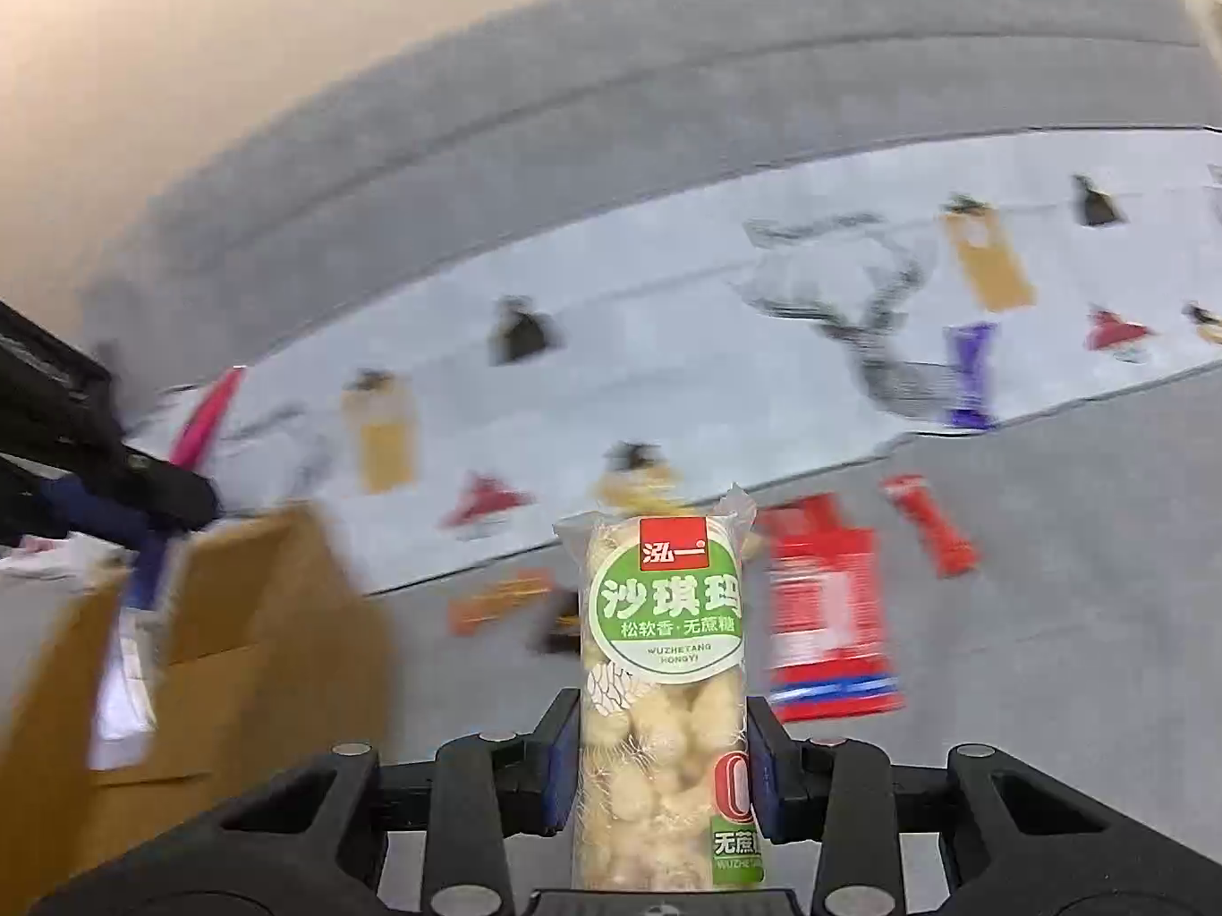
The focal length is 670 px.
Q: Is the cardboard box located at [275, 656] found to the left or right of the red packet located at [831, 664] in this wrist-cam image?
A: Left.
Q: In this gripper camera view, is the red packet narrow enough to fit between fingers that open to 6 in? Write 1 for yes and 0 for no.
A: 1
